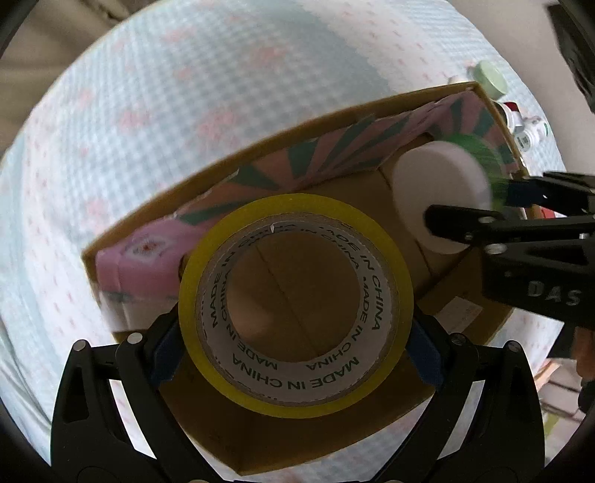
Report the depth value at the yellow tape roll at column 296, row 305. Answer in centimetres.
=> 17.9 cm from the camera.
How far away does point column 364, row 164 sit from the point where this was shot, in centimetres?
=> Approximately 17.9 cm.
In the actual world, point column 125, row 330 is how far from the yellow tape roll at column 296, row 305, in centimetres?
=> Close to 12.9 cm.
